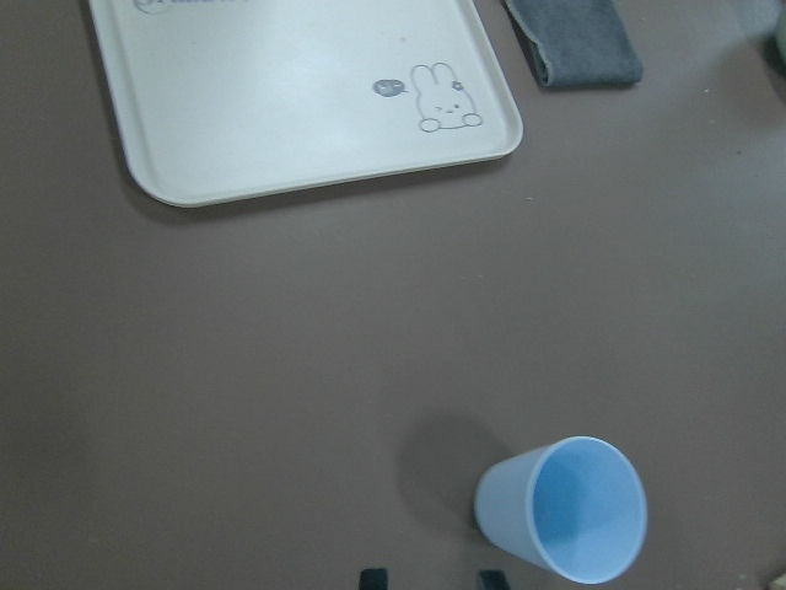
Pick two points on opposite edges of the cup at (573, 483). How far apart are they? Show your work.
Actual size ~ 7.8 cm
Opposite edges: (538, 564), (593, 438)
Apparent size = sqrt((593 - 538)**2 + (564 - 438)**2) = 137 px
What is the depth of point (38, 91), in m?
0.364
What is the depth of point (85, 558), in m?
0.297
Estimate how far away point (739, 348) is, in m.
0.505
